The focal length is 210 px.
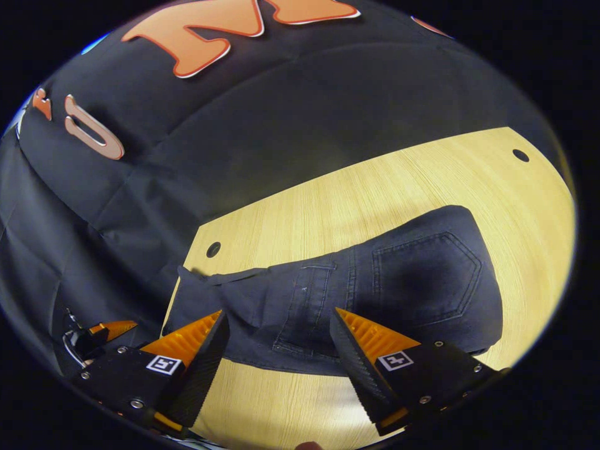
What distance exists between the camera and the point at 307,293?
0.24m

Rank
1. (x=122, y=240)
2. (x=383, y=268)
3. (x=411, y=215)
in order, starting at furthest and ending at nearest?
(x=122, y=240), (x=411, y=215), (x=383, y=268)

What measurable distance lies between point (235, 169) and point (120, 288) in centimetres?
77.8

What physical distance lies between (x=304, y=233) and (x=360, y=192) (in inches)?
5.55

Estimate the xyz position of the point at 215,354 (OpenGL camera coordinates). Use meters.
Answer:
(-0.050, -0.093, -0.091)

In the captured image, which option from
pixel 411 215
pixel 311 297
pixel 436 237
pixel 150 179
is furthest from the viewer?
pixel 150 179

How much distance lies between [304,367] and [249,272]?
22.2cm

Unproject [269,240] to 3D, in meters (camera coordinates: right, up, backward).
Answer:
(-0.063, -0.036, -0.401)

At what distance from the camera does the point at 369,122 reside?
32.8 centimetres

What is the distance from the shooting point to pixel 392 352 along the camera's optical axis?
0.253ft

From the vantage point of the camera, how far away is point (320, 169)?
437 mm

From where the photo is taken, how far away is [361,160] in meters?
0.41

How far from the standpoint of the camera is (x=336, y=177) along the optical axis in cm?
43.9

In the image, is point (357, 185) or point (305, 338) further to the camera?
point (357, 185)

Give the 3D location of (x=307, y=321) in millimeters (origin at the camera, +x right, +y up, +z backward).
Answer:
(13, -129, -210)

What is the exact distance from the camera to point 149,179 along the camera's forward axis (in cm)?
41.4

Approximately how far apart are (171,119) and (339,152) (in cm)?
35.6

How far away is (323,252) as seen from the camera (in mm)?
316

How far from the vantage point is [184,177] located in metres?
0.42

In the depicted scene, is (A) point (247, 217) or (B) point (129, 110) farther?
(A) point (247, 217)

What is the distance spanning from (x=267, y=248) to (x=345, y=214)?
170 mm

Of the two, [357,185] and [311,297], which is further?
[357,185]

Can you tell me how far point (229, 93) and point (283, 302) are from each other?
39.1cm
